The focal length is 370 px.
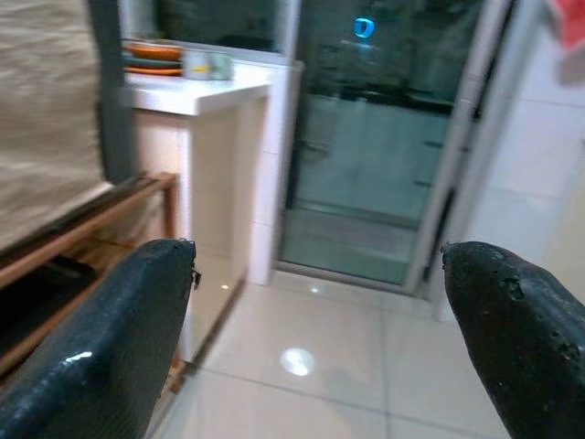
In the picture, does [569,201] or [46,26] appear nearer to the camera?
[46,26]

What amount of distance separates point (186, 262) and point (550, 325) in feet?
0.258

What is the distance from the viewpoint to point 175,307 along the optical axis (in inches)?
3.42

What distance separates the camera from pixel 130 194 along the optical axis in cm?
64.5

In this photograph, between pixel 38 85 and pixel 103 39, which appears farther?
pixel 103 39

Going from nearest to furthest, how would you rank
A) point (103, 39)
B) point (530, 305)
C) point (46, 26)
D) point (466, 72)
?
point (530, 305), point (46, 26), point (103, 39), point (466, 72)

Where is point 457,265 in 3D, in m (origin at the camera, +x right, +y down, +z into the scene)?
(0.041, 0.012, 0.093)

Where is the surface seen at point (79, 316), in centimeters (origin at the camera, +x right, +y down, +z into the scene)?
(-3.6, 1.7, 6.2)

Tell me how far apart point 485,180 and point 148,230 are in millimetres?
926

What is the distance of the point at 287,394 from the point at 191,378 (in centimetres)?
25.6

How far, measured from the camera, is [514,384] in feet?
0.237

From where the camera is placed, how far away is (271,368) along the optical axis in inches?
40.54

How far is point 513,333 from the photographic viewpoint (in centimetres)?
7.1

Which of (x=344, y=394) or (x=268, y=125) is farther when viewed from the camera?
(x=268, y=125)

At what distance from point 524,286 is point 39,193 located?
52.8 centimetres

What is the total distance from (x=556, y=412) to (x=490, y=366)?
0.053 feet

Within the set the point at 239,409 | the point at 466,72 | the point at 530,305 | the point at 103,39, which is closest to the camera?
the point at 530,305

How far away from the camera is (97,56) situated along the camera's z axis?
1.689 feet

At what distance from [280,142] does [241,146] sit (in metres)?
0.184

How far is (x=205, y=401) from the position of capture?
928mm

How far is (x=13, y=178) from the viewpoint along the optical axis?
1.383 ft

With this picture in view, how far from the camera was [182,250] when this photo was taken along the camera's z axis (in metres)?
0.094

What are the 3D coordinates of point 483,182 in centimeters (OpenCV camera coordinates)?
(55.9, -10.3, 108.9)
